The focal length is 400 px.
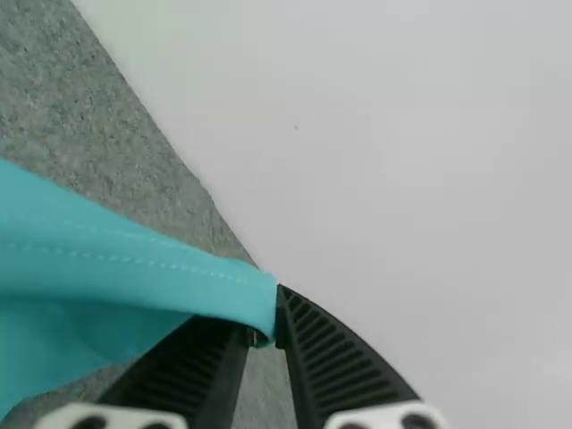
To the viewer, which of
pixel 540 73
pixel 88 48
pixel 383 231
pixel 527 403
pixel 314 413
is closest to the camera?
pixel 314 413

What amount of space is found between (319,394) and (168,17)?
1.217 ft

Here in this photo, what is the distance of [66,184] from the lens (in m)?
0.299

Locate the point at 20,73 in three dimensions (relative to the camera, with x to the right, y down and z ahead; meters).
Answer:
(-0.198, -0.102, 0.289)

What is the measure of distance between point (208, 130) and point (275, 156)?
0.248 ft

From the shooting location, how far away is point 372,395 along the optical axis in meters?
0.082

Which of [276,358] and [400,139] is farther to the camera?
[276,358]

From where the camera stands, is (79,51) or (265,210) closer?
(79,51)

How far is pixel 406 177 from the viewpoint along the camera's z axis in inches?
14.84

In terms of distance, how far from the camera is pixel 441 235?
1.300 feet

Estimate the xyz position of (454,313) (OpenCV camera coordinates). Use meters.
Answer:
(0.172, 0.106, 0.438)

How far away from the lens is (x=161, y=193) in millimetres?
381

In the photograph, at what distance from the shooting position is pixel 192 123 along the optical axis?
0.416 meters

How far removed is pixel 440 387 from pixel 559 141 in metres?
0.324

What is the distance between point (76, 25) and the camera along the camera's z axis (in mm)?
344

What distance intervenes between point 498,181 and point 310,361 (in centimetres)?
32.2

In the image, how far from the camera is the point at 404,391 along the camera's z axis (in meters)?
0.083
